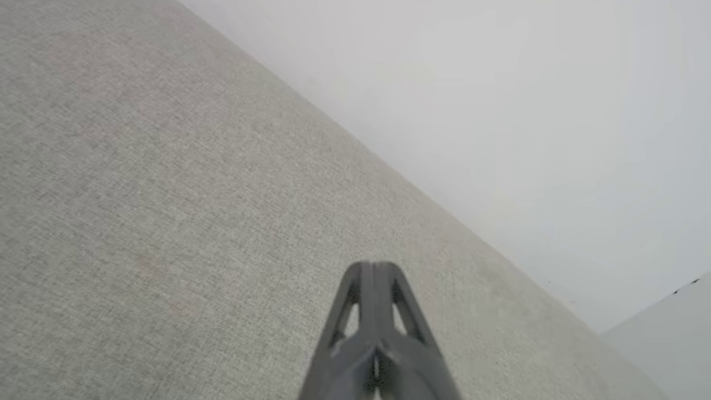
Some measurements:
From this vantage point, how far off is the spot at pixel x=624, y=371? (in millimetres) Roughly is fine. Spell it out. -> five hundred fifteen millimetres
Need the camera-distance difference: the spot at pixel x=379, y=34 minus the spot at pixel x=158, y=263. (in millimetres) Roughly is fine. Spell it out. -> three hundred fifty-nine millimetres
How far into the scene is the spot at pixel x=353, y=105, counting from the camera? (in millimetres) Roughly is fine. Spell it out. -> six hundred twenty-three millimetres
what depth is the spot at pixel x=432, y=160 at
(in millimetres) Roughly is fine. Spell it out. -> six hundred fifty-nine millimetres
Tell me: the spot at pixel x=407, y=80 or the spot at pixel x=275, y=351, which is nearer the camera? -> the spot at pixel x=275, y=351
